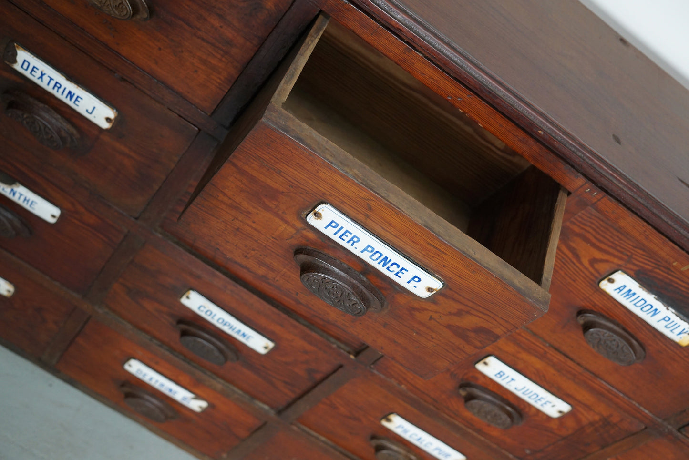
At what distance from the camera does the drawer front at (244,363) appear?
88.4 centimeters
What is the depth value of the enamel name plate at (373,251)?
61.7 centimeters
